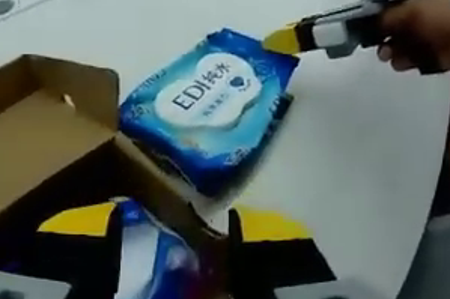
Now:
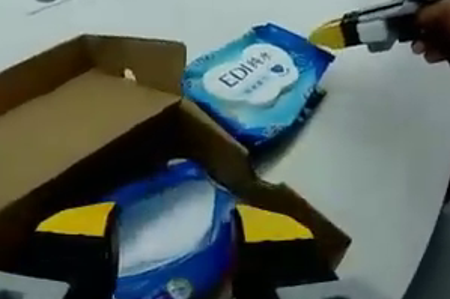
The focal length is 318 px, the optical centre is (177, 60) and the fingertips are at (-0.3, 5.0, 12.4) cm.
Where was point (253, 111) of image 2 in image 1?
[214, 136]
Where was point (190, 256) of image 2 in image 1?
out of view
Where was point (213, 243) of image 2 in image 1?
[152, 296]
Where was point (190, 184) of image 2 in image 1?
[132, 227]
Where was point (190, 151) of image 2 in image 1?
[131, 189]
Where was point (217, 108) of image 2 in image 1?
[170, 138]
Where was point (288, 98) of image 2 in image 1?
[252, 115]
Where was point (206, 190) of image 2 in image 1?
[149, 234]
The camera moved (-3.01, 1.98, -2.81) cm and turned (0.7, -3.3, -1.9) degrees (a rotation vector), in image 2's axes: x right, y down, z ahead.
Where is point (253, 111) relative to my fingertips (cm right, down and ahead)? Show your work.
In image 1: (214, 136)
Lens distortion: small
Corrected for the turn = (214, 136) rotated by (-0.7, 3.3, 1.9) degrees = (230, 142)
Disparity in y = 142 - 111 = 31 px
Pixels from centre = 142 - 60 = 82 px
Depth = (focal length · move down - pixels from centre · move ahead) / disparity = (318 · 1.98 - 82 · (-2.81)) / 31 = (629.64 - (-230.42)) / 31 = 860.06 / 31 = 27.7 cm
Right of the camera ≈ 6.8 cm
Down from the camera ≈ 4.6 cm
Offset = (right, down, depth) - fingertips = (6.8, 4.6, 27.7) - (-0.3, 5.0, 12.4) = (7.1, -0.4, 15.3) cm
Is that point where the fingertips would close? no
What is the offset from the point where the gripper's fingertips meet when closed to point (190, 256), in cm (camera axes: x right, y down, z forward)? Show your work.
In image 1: out of view, so can't triangulate
Estimated depth ≈ 16.7 cm
Right of the camera ≈ 0.8 cm
Down from the camera ≈ 11.9 cm
Offset = (right, down, depth) - fingertips = (0.8, 11.9, 16.7) - (-0.3, 5.0, 12.4) = (1.1, 6.9, 4.3) cm
Is that point where the fingertips would close? no
